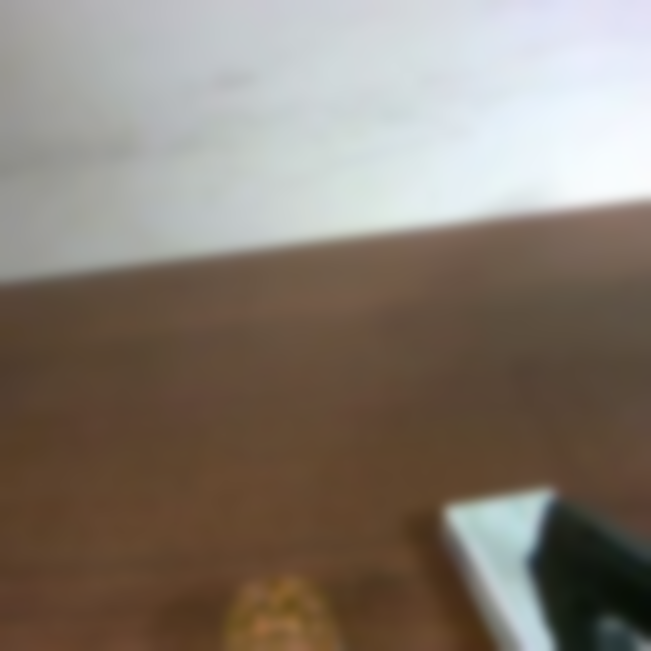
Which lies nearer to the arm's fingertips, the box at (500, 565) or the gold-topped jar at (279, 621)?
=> The gold-topped jar.
